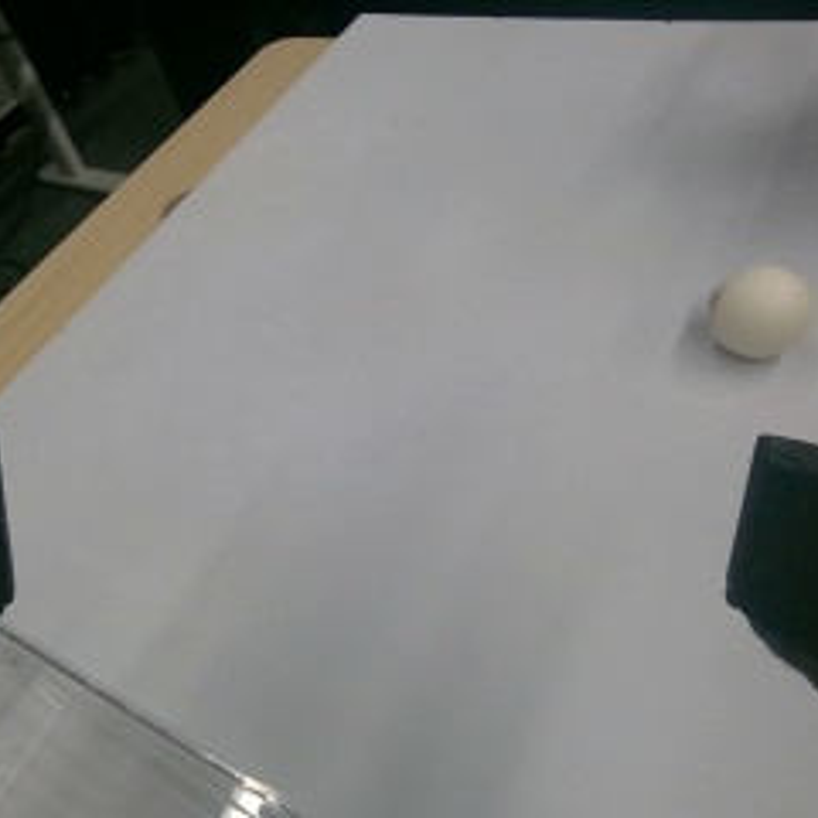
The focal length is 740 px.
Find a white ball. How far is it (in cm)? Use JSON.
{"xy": [761, 301], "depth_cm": 30.9}
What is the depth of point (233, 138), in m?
0.615
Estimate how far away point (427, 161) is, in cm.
49.1
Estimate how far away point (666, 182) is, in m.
0.423
